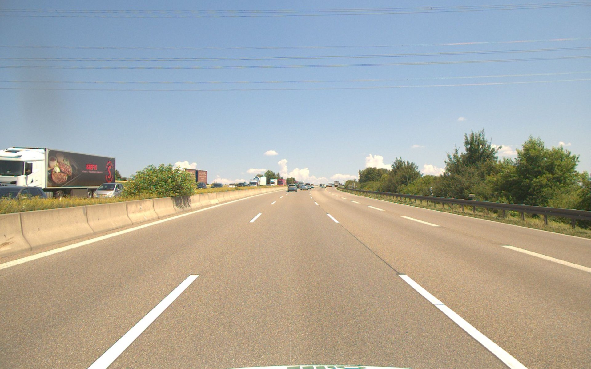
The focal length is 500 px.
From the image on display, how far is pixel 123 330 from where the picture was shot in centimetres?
516

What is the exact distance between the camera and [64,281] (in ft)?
25.4

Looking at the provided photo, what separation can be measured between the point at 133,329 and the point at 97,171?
44407 millimetres

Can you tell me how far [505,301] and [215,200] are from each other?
3216cm

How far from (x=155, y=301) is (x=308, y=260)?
4.09 metres

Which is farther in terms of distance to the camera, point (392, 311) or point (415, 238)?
point (415, 238)

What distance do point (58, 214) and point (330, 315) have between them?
9.41 m

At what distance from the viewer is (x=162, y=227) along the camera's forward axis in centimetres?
1736

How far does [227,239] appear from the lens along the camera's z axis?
1383cm

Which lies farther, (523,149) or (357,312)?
(523,149)

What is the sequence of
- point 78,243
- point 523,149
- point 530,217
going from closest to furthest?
1. point 78,243
2. point 530,217
3. point 523,149

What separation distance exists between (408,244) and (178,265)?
618 centimetres

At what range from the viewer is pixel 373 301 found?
264 inches

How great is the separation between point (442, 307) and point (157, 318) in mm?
3486

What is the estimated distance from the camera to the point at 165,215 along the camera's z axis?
22543 millimetres

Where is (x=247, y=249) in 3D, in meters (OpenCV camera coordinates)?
(-1.25, 1.52, 11.73)

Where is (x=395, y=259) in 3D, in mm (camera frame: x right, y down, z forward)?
(1993, 1549, 10390)

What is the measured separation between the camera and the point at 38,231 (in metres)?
11.6

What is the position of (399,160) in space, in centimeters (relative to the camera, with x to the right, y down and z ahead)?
(1457, -289, 7334)

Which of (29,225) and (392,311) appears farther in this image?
(29,225)

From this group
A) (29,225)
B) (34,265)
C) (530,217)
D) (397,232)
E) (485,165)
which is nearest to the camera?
(34,265)

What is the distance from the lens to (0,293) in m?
6.86

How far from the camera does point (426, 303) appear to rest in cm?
651
